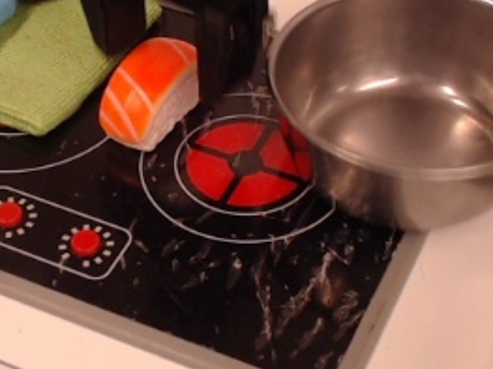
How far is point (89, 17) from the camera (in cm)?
48.9
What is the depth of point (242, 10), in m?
0.442
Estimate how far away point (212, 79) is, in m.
0.463
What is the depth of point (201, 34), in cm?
44.9
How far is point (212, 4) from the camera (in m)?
0.448
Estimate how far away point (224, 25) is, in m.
0.438
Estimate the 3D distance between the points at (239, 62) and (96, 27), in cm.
6.5
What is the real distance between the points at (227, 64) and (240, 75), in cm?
3.0
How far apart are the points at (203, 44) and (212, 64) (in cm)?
1.0
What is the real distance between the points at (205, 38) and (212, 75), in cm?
1.8
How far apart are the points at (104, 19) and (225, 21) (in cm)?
7.2
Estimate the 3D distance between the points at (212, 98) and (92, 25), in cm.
6.5
